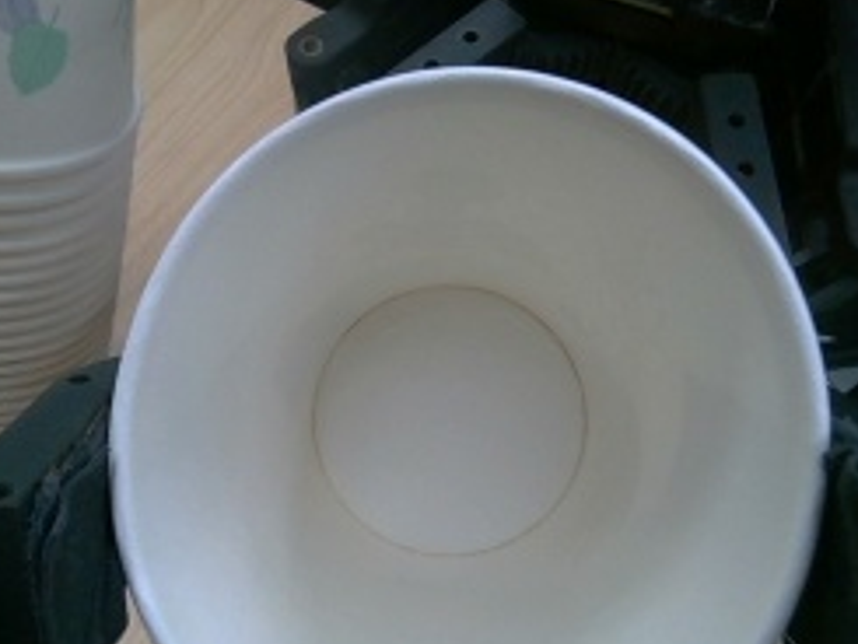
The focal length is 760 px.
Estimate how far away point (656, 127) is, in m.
0.075
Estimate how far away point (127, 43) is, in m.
0.162
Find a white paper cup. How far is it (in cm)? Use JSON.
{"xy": [471, 397], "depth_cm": 12.8}
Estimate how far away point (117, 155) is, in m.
0.174
